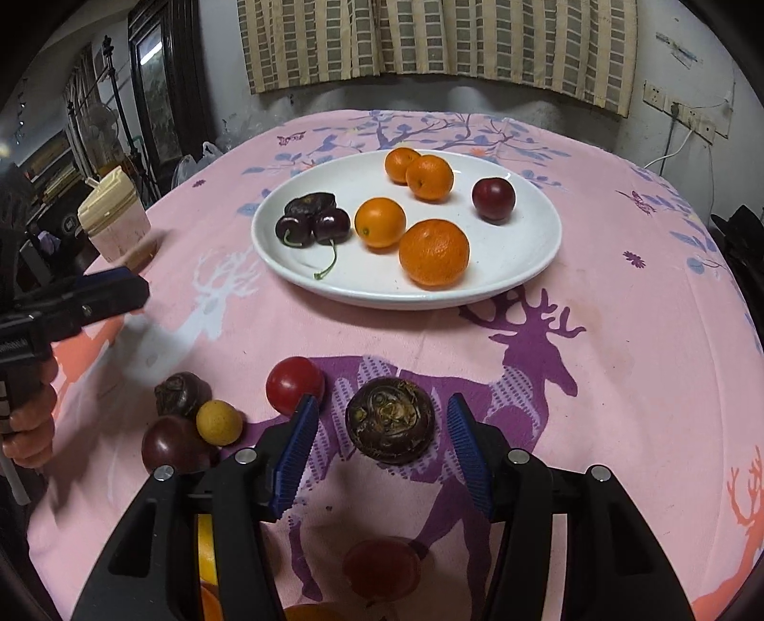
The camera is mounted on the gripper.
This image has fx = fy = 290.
Operator: If the frame stays fixed, which way must the picture move to put the plate located at (539, 267) in the centre, right or left?
(1) left (2) right
Robot: 1
Operator: If you covered the left half of this photo with your hand, would most of the plate located at (539, 267) still be visible?
(1) yes (2) no
Robot: 1
